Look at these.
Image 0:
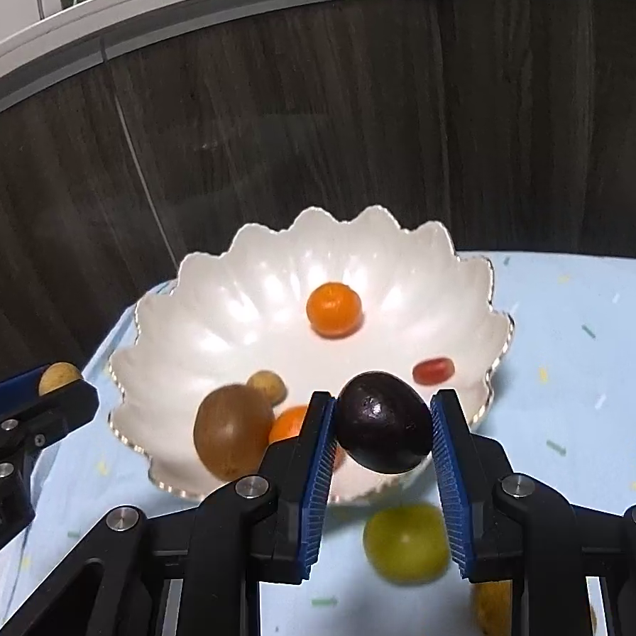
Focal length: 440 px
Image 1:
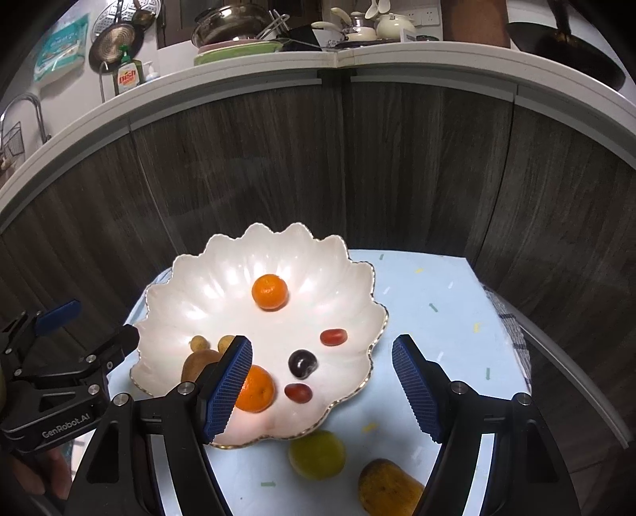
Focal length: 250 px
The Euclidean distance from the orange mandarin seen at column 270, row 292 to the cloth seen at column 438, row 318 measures 21 centimeters.
